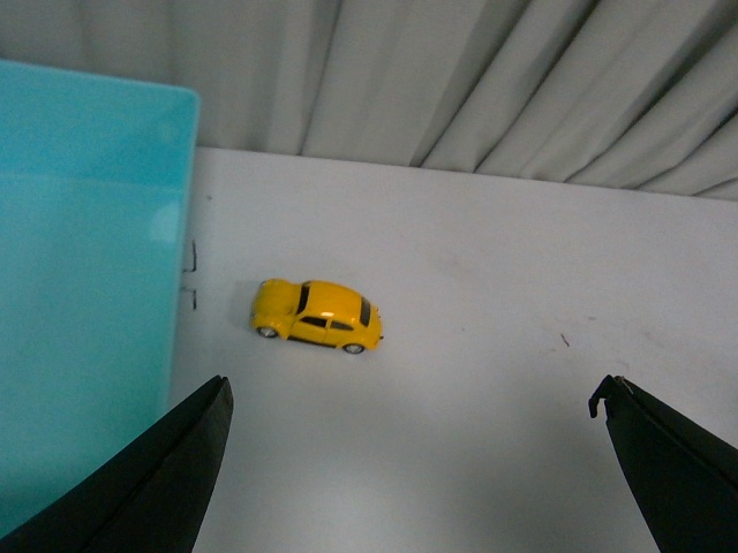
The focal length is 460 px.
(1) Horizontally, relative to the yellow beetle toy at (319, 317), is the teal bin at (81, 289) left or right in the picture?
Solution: left
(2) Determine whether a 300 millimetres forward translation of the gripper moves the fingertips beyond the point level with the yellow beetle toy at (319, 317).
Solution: yes
